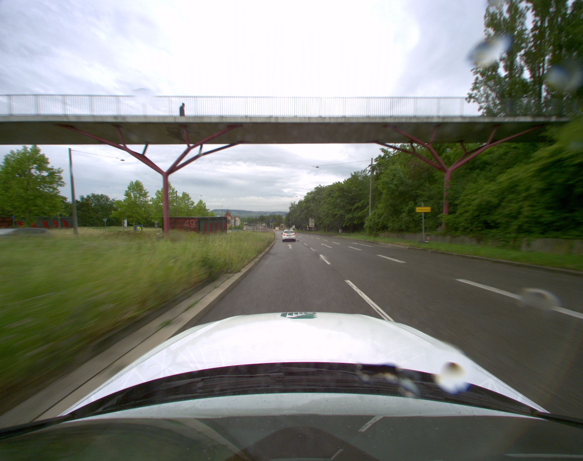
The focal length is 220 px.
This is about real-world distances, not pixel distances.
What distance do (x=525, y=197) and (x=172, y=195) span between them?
6826 centimetres

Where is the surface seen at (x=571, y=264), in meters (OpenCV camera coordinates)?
(8.58, 1.08, 6.77)

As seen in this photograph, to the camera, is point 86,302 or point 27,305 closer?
point 27,305

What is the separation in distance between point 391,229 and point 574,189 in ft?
50.2

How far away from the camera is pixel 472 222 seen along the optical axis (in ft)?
41.3

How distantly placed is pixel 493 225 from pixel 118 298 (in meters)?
18.2

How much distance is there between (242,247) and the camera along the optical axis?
475 inches

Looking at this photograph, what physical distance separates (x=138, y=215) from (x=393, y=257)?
5035 cm

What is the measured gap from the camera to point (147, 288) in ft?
11.8

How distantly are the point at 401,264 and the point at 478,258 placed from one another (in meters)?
3.70

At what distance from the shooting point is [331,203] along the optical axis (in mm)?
46692

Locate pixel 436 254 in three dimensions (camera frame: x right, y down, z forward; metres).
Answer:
(7.95, 1.38, 12.30)

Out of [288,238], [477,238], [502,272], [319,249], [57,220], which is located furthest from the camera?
[57,220]

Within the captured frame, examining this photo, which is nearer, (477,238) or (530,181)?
(530,181)

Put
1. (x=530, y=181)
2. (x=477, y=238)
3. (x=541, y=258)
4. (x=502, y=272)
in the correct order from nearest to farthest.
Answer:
(x=502, y=272) < (x=541, y=258) < (x=530, y=181) < (x=477, y=238)

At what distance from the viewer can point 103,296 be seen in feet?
9.41

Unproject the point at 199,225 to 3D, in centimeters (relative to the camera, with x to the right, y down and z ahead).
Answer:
(-1100, -42, 2489)

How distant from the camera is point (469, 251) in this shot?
34.7 ft

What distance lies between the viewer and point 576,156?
707cm

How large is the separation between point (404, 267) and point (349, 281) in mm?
3392

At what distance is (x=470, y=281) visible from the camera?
6113 mm

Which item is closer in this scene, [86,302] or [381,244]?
[86,302]

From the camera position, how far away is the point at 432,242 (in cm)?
1471
